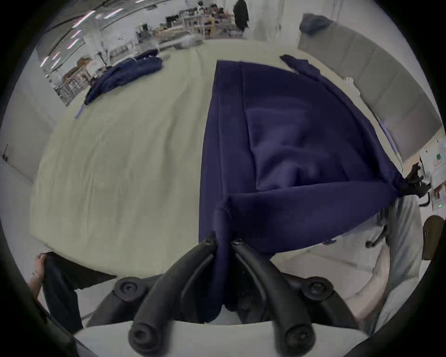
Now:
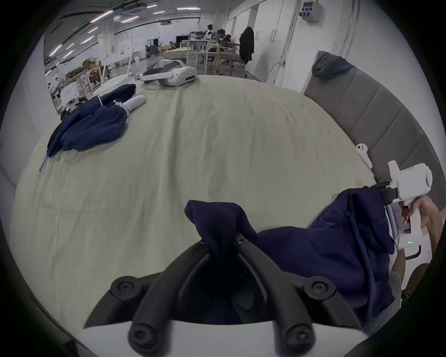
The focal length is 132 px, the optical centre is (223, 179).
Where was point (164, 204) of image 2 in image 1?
[202, 81]
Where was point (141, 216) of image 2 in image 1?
[189, 86]
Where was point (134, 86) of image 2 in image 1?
[156, 50]
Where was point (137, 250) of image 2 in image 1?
[187, 97]
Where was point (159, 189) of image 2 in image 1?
[198, 78]
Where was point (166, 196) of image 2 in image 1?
[203, 79]
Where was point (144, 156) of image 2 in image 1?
[183, 71]
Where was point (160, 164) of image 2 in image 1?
[196, 72]
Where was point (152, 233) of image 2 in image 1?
[196, 89]
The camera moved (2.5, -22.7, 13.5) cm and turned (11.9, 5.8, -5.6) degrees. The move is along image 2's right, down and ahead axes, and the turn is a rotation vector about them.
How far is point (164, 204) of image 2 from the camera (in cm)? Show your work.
Match in image 1: (202, 81)
Lens distortion: too large to triangulate
Estimated depth ≈ 17.6 cm
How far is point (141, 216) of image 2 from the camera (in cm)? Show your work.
Match in image 1: (189, 86)
Lens distortion: too large to triangulate
Estimated depth ≈ 16.0 cm
